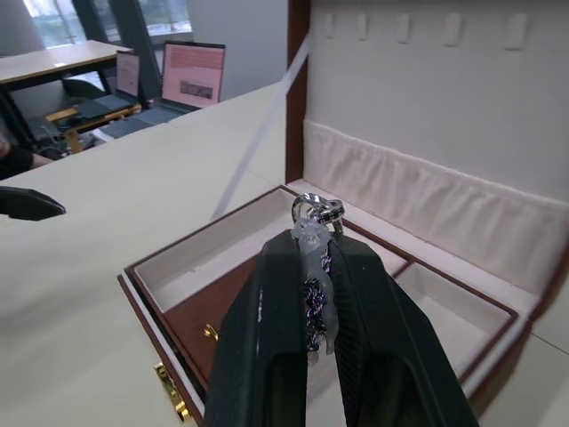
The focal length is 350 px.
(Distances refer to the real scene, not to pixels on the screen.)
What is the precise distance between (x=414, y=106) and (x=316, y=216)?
0.173 meters

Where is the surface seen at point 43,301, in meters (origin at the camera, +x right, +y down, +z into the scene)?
(-0.233, 0.087, 0.330)

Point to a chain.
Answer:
[313,233]

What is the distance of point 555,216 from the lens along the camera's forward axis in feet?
0.600

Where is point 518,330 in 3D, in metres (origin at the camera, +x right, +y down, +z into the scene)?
(0.126, 0.064, 0.184)

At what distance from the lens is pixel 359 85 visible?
0.855 feet

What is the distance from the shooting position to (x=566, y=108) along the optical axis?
16.7cm

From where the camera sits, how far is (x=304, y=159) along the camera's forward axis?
333 mm

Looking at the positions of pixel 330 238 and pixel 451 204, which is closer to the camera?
pixel 330 238

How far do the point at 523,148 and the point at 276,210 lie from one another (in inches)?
8.00

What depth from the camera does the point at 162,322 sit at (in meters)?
0.217

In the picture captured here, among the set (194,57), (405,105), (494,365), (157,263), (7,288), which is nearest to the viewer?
(494,365)

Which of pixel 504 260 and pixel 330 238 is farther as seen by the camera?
pixel 504 260

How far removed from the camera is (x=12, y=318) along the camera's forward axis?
0.317 meters

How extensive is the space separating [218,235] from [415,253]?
0.161 metres

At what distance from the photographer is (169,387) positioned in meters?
0.193

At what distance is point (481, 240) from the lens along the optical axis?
21.7 centimetres

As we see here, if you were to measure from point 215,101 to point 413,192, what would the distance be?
0.979 metres
